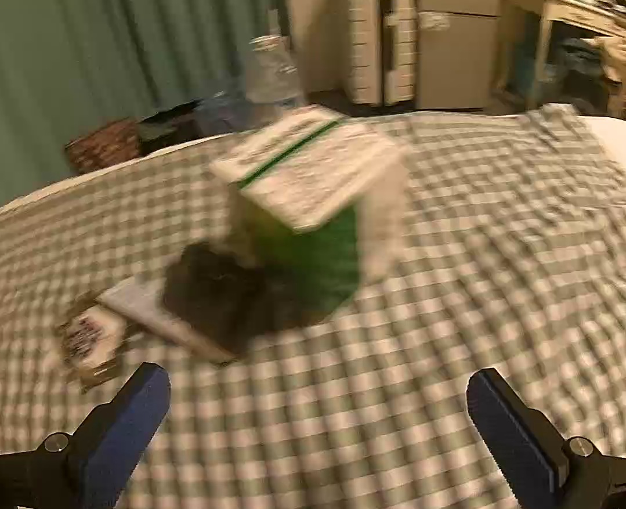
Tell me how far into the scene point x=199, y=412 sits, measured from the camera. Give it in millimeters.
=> 185 mm
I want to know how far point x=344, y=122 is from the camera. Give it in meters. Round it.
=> 0.19 m
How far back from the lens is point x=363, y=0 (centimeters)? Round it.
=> 109 cm
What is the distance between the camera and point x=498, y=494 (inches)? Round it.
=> 5 in
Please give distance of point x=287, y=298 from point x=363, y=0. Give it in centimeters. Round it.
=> 133 cm
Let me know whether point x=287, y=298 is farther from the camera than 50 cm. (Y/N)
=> N
